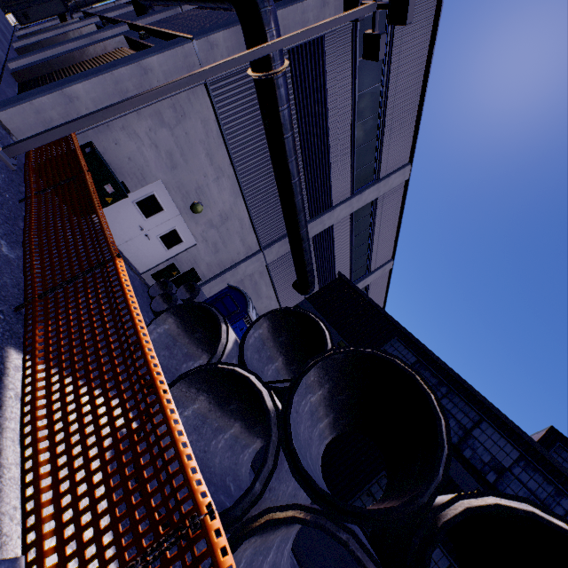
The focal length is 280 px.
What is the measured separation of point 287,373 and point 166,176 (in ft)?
25.1

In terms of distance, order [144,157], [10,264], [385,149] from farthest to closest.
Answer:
[385,149]
[144,157]
[10,264]

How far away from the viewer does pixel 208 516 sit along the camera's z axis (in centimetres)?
177

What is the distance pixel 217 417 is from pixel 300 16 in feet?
37.0

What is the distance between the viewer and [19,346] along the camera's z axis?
10.0 ft

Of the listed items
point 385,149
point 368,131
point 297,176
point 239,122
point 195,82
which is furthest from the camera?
point 385,149

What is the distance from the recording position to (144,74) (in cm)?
741

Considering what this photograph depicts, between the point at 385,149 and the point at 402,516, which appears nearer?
the point at 402,516

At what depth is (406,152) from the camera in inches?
609

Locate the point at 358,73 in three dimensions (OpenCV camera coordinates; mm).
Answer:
(2911, -8280, 11156)

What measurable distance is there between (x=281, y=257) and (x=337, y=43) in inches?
352

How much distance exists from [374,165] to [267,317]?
39.3ft

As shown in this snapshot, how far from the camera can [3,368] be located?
2684 mm

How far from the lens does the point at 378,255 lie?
20.8 m

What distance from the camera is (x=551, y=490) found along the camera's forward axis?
8.17 metres

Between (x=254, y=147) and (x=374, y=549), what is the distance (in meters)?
11.8

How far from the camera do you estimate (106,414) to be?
2.34m

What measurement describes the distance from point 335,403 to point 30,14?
2248 centimetres

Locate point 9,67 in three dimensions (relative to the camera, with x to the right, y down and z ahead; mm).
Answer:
(-10858, -8578, 11227)

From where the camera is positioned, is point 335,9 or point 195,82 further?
point 335,9

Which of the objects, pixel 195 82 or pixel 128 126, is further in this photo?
pixel 128 126

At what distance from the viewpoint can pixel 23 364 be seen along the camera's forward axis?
2750 mm

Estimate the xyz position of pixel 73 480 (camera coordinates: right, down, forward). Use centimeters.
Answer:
(-154, 143, 207)
